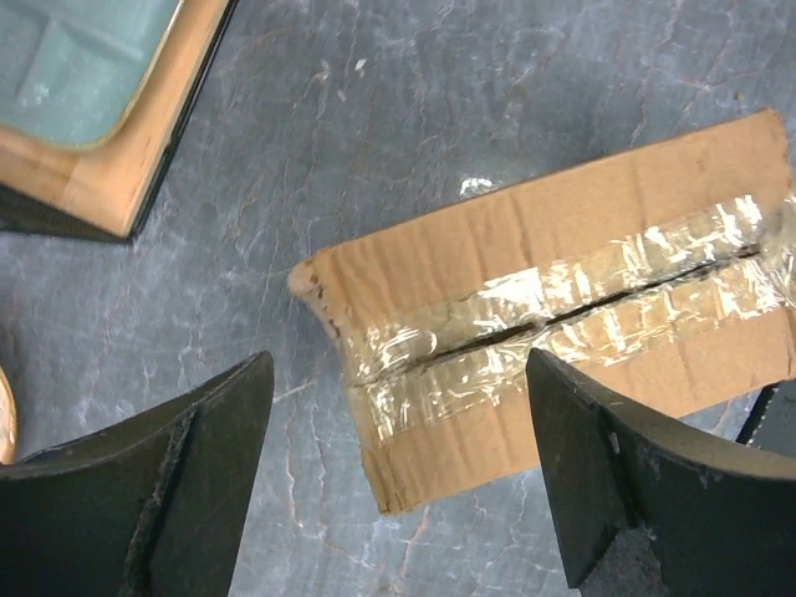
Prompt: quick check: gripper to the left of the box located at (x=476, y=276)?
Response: Yes.

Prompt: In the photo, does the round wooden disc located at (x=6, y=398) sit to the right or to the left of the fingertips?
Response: left

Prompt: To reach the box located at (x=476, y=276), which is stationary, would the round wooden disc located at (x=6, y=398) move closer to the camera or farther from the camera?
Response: closer

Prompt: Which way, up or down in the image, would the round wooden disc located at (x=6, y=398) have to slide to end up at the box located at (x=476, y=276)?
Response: up

